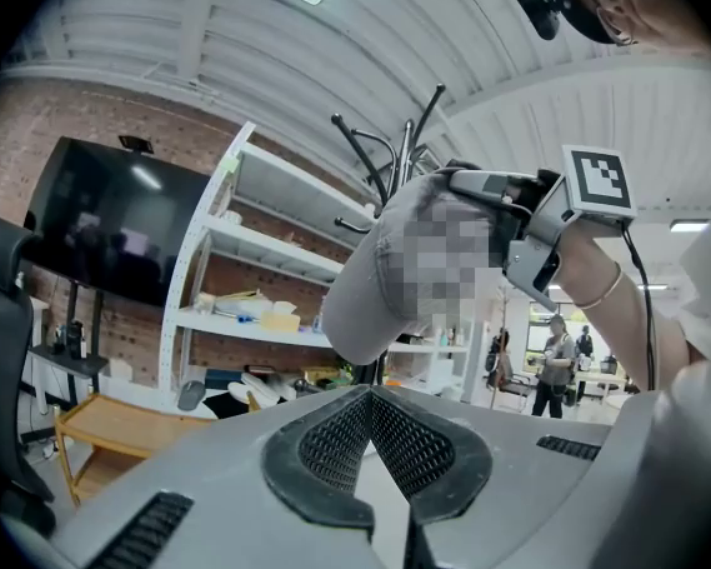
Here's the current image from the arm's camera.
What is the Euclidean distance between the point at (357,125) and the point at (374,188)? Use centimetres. approx 67.2 centimetres
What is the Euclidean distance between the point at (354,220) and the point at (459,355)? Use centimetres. approx 241.1 centimetres
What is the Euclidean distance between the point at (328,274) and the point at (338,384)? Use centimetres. approx 79.0 centimetres
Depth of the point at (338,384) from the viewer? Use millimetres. Estimated at 1225 millimetres.
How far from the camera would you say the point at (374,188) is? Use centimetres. The point at (374,188) sits about 198.1 centimetres away.
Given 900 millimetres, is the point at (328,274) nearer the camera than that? nope
